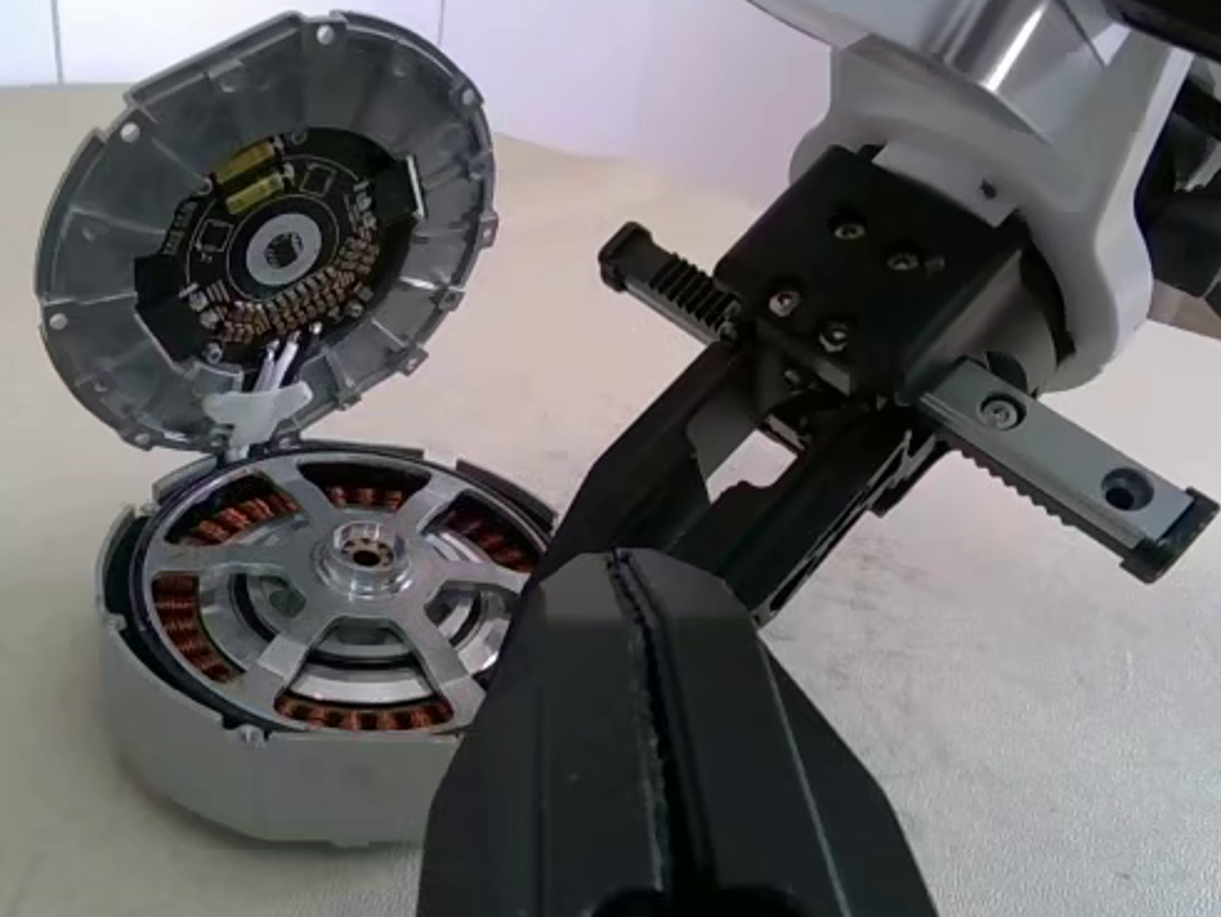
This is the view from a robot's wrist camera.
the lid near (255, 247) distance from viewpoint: 17 centimetres.
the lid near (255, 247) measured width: 8 centimetres.
